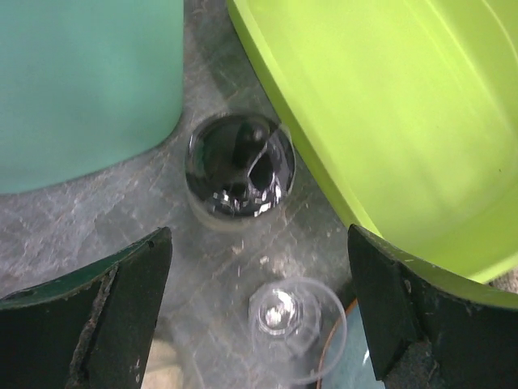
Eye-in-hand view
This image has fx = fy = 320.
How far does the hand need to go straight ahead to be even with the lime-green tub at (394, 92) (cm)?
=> 21.2 centimeters
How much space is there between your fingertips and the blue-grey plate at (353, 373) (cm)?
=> 18.3 centimeters
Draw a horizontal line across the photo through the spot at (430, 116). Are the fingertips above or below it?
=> Below
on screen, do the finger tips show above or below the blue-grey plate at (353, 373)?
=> Above
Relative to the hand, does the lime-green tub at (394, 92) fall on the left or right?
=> Right
